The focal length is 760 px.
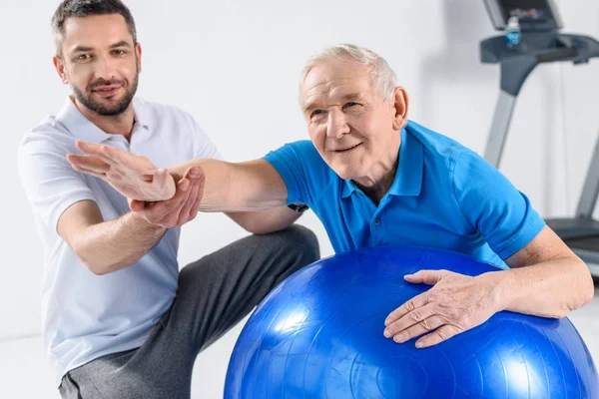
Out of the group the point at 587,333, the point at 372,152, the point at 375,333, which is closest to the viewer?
the point at 375,333

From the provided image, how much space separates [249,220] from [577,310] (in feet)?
5.78

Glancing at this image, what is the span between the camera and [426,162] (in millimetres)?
1744

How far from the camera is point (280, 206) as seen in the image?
2.15 metres

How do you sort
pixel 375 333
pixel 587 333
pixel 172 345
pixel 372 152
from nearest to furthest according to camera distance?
pixel 375 333 → pixel 372 152 → pixel 172 345 → pixel 587 333

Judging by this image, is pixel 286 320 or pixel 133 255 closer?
pixel 286 320

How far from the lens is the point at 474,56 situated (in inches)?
172

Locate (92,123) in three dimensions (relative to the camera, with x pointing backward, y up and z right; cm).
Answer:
(-209, 21, -57)

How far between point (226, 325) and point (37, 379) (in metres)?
1.04

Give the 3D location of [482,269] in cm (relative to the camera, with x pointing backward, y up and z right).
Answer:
(-159, -15, 38)

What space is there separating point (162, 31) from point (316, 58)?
190 cm

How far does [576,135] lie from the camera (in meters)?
4.68

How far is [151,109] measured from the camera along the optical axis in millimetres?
2252

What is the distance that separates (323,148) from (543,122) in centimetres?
330

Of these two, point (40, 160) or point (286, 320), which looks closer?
point (286, 320)

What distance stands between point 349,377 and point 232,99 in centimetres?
246

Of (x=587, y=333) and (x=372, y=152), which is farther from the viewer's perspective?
(x=587, y=333)

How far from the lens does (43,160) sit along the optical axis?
1.96 m

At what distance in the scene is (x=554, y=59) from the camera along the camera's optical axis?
372 cm

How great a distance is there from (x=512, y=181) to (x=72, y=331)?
126 inches

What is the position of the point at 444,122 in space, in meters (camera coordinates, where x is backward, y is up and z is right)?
(-4.25, 0.43, 0.81)

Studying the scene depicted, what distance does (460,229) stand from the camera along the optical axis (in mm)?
1736

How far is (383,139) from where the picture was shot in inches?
67.3
